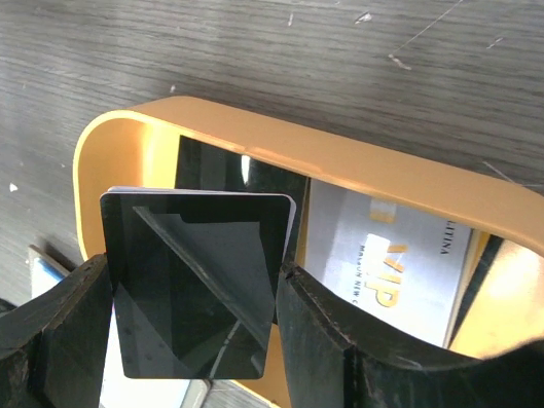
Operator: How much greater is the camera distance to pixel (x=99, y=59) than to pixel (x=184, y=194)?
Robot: 8.7 cm.
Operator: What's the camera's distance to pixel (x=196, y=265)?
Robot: 13.7 cm.
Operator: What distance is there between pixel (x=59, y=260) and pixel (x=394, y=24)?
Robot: 25.7 cm.
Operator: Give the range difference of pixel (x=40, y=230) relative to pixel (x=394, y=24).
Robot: 14.4 cm.
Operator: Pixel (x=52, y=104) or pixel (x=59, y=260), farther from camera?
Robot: Pixel (x=59, y=260).
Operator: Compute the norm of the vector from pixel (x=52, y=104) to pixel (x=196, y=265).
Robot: 16.1 cm.
